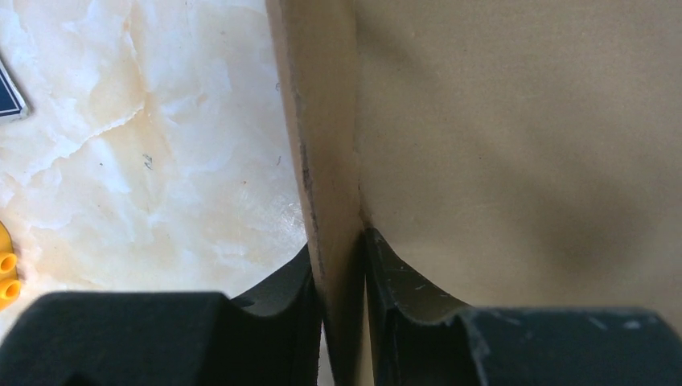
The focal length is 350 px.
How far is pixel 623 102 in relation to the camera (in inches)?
4.80

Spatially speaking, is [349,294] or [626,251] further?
[626,251]

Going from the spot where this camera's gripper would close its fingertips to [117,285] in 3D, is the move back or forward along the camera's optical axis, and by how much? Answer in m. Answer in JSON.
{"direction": "forward", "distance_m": 0.024}

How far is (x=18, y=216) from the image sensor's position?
0.16m

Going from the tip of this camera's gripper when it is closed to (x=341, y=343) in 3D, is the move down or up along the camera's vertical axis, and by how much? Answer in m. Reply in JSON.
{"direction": "down", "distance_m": 0.028}

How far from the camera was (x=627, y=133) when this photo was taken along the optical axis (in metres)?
0.13

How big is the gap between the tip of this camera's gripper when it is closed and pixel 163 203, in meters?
0.08

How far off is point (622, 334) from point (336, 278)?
8.2cm

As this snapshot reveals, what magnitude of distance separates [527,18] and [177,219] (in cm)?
16.0

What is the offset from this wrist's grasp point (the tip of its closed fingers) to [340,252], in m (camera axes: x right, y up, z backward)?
(-0.002, -0.001, 0.034)

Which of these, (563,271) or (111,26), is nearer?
(111,26)

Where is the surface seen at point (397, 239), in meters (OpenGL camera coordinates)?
(0.022, -0.020, -0.152)

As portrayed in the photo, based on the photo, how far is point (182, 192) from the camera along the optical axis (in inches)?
5.95

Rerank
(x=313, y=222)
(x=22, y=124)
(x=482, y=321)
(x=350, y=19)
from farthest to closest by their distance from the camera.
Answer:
(x=22, y=124)
(x=350, y=19)
(x=313, y=222)
(x=482, y=321)

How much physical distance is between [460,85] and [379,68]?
30 mm

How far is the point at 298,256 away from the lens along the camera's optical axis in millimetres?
109

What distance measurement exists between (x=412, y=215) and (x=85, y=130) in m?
0.14

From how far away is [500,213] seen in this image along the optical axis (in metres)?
0.14

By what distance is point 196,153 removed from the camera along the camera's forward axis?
0.14 metres

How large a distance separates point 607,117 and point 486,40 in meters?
0.05

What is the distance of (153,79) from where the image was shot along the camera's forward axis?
133 millimetres

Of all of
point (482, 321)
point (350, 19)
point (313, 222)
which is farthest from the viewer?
point (350, 19)

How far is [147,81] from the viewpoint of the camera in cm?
13.4

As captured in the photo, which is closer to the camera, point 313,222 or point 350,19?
point 313,222

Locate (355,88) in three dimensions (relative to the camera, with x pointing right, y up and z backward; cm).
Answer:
(0.3, 3.8, -12.8)

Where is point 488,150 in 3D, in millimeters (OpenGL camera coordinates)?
(55, 16, -133)

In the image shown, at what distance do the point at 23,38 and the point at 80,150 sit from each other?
44mm
